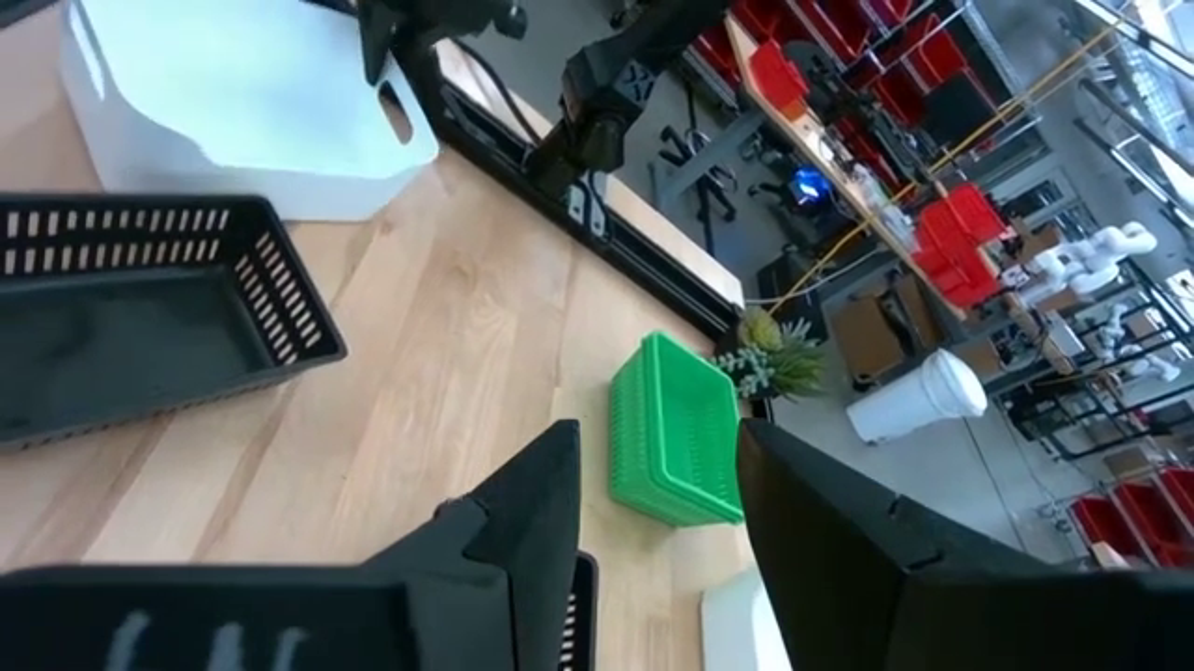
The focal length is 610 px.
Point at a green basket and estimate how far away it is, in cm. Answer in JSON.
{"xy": [691, 496], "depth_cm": 46.8}
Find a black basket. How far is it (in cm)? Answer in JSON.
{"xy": [163, 314], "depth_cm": 32.2}
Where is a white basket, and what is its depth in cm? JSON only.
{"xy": [226, 103], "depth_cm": 40.4}
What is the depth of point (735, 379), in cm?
66.7
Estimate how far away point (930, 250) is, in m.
2.69
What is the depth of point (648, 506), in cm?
48.9
